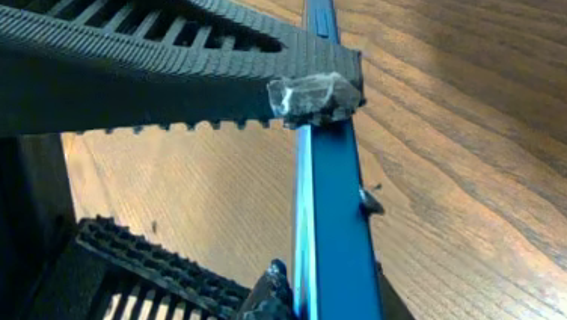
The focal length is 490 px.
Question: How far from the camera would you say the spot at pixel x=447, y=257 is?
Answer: approximately 201 mm

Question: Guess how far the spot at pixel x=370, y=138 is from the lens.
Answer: approximately 249 mm

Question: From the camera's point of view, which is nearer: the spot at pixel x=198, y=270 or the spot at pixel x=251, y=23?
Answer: the spot at pixel x=251, y=23

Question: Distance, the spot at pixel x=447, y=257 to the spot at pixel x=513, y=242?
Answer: approximately 30 mm

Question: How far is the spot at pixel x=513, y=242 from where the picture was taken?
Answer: approximately 178 mm

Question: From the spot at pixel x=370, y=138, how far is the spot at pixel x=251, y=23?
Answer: approximately 167 mm

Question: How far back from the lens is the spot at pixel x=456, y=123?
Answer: approximately 207 mm

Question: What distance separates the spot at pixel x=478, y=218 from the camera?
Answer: approximately 192 mm

